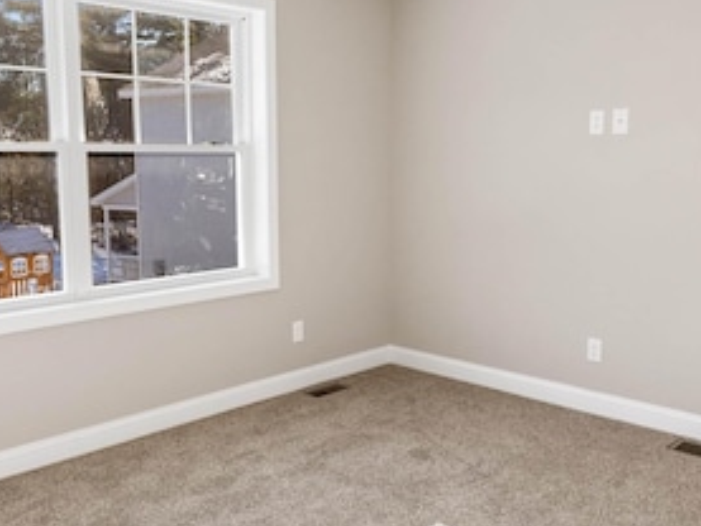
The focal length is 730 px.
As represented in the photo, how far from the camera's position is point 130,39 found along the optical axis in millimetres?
3605

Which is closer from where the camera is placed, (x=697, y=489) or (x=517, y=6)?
(x=697, y=489)

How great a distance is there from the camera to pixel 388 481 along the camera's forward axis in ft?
10.4

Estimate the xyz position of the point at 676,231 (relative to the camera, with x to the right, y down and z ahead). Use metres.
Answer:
(1.63, -0.16, 3.65)

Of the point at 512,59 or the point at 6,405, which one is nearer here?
the point at 6,405

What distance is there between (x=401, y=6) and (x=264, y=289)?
2.05m

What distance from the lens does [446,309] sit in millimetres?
4698

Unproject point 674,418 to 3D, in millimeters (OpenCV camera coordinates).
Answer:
(1642, 788, 3716)

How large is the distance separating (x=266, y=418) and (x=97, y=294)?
3.64ft

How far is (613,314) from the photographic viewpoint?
391 centimetres

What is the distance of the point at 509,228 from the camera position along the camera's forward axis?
4.31m

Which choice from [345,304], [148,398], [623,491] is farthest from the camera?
[345,304]

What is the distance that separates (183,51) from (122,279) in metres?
1.24

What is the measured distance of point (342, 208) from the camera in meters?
4.59

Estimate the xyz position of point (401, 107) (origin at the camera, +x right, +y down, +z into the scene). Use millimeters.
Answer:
(330, -1023, 4774)

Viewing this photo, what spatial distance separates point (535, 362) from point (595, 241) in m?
0.81

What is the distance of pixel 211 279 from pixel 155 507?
1.44 m

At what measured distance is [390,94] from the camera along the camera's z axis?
480cm

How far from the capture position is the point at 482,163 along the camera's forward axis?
4.39 meters

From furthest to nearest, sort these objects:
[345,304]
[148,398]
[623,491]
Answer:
[345,304] → [148,398] → [623,491]

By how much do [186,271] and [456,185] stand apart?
1.74 meters

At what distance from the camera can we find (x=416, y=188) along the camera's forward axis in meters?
4.76
